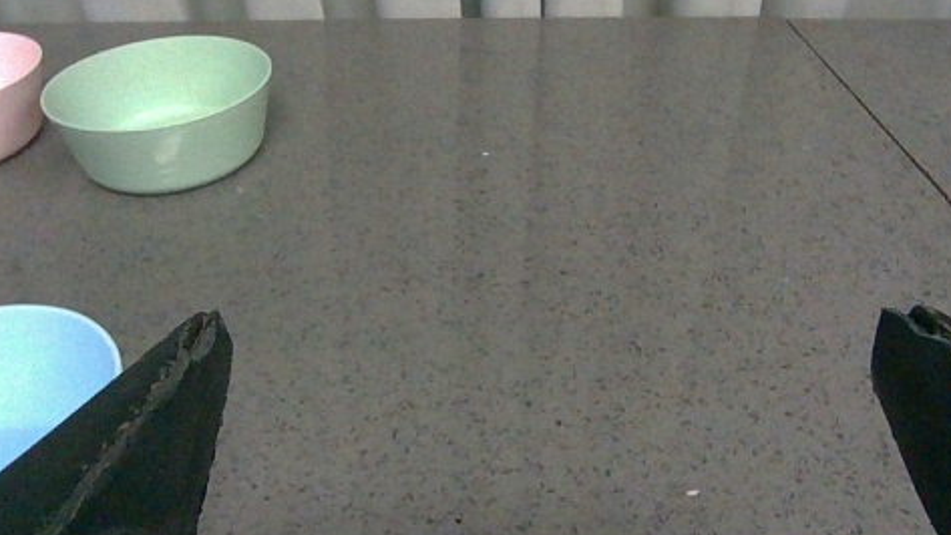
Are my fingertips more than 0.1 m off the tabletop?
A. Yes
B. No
A
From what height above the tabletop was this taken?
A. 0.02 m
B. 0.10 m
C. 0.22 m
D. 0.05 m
C
